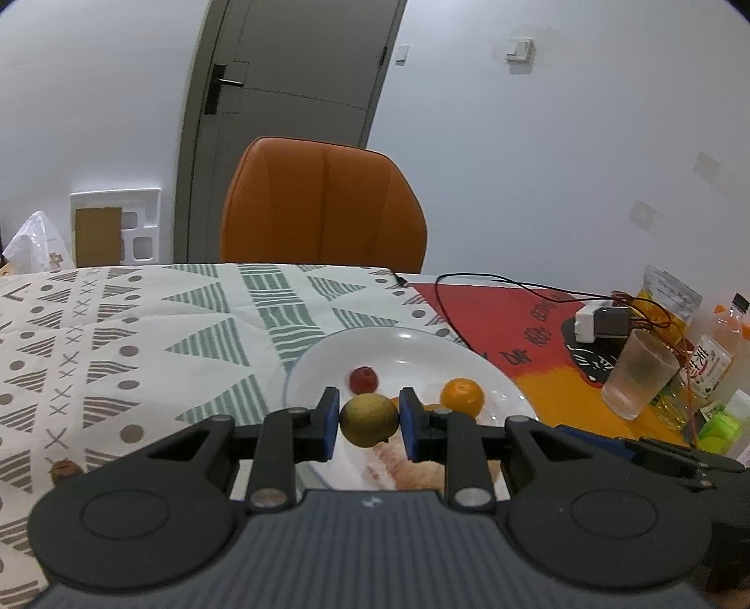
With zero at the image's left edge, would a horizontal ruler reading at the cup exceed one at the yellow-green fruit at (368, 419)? Yes
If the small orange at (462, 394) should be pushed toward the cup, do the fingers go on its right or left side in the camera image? Left
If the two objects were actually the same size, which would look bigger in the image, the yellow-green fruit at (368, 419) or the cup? The yellow-green fruit
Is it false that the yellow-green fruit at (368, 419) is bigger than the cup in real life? Yes
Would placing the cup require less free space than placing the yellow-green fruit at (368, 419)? No
